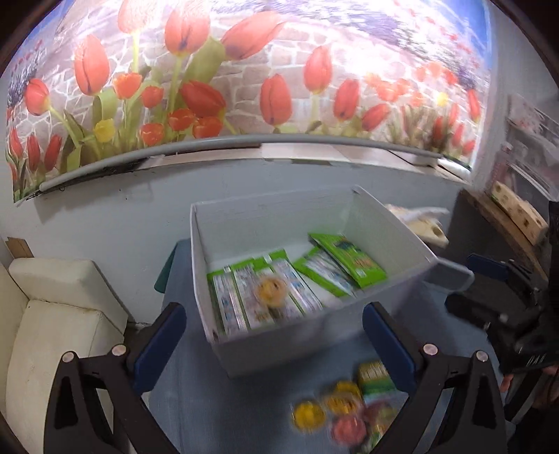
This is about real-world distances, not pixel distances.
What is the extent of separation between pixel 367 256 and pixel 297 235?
0.427ft

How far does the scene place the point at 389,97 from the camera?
34.1 centimetres

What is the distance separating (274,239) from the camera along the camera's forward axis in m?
0.372

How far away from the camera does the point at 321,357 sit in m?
0.245

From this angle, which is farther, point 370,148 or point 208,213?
point 370,148

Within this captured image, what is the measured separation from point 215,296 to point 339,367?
0.198 metres

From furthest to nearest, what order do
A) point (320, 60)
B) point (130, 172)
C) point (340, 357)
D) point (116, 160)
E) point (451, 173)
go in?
point (451, 173) → point (130, 172) → point (116, 160) → point (320, 60) → point (340, 357)

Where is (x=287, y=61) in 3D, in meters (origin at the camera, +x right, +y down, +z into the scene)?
(0.020, -0.308, 0.273)

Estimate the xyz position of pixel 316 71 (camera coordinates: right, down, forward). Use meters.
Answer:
(0.074, -0.305, 0.292)

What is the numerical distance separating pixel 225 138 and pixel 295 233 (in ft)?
0.693

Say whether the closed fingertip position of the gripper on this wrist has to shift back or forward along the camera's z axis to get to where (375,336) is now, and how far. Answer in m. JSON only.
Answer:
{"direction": "back", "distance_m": 0.041}

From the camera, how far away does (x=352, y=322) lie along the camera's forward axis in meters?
0.220

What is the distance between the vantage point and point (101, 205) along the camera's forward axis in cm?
40.1

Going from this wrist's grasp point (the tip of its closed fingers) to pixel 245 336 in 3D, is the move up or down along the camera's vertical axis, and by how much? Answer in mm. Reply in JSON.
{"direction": "down", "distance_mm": 37}

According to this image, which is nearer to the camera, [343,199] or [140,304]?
[343,199]

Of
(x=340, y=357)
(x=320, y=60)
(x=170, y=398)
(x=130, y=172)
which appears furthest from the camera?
(x=130, y=172)

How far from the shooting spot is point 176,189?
0.421m

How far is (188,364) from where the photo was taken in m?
0.224

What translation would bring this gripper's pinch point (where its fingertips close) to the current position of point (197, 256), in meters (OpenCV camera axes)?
(-0.095, -0.016, 0.122)

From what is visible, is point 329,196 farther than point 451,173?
No

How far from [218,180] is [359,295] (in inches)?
14.19

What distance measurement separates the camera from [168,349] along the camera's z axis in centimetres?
8.2

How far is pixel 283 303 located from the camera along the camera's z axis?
286 millimetres

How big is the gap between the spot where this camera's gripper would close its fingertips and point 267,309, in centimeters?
15.6

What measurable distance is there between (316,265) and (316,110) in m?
0.288

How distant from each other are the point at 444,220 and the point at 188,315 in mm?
813

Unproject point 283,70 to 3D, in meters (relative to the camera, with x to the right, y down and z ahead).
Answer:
(0.014, -0.295, 0.283)
